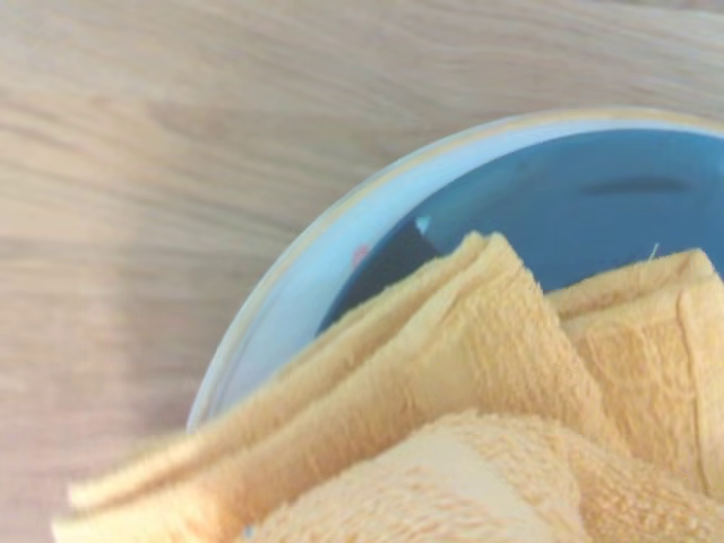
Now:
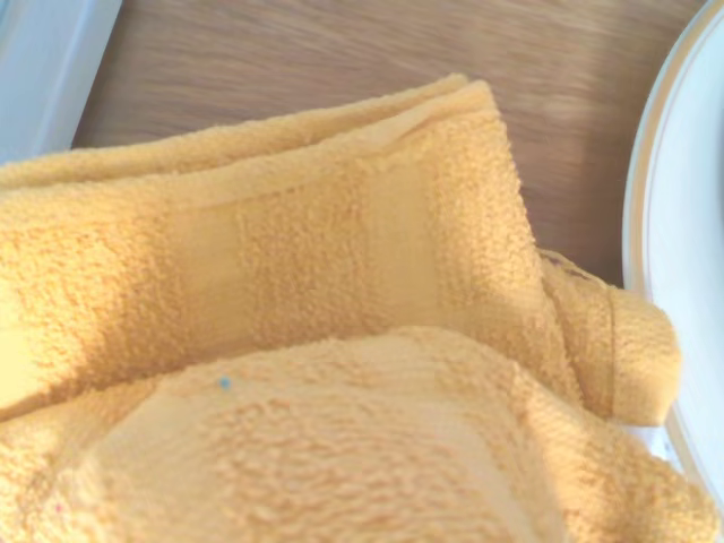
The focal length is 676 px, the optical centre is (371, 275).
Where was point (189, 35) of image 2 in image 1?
out of view
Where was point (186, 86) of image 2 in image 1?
out of view
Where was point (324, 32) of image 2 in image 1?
out of view
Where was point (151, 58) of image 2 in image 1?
out of view
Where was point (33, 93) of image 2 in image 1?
out of view
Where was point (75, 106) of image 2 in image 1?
out of view
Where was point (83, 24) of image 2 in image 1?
out of view
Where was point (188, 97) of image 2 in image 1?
out of view
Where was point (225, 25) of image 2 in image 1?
out of view
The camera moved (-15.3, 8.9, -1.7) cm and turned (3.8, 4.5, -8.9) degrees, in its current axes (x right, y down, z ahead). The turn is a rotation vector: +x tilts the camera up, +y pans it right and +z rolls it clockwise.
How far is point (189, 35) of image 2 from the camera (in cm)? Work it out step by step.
Match in image 1: out of view, so can't triangulate
Depth by eye ~ 19.9 cm
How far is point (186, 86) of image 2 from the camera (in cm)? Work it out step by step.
Match in image 1: out of view, so can't triangulate
Depth by eye ~ 19.6 cm
